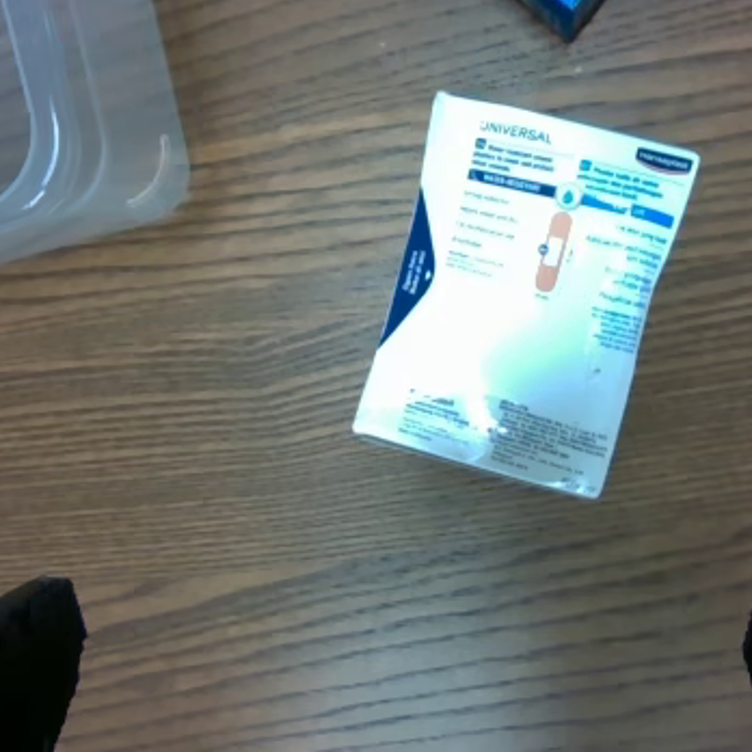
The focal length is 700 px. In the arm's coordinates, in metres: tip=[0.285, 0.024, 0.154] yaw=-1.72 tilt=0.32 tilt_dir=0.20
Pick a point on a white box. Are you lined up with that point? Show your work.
White box: pixel (552, 193)
Where the gripper would land: (450, 422)
Gap right in the image ≈ 0.029 m
Gap up in the image ≈ 0.069 m
Image right, in the arm's axes = (cos(yaw), sin(yaw)) = (cos(-1.72), sin(-1.72)) = (-0.149, -0.989)
Image up, in the arm's axes = (-sin(yaw), cos(yaw)) = (0.989, -0.149)
Move = gap right × image right + gap up × image up = 0.029 × (-0.149, -0.989) + 0.069 × (0.989, -0.149) = (0.064, -0.039) m
Target = tip + move = (0.285, 0.024) + (0.064, -0.039) = (0.349, -0.015) m
Distance to move = √(0.064² + (-0.039)²) = 0.075 m
Lined up (within 0.02 m)? 0.075 ≥ 0.02, so no
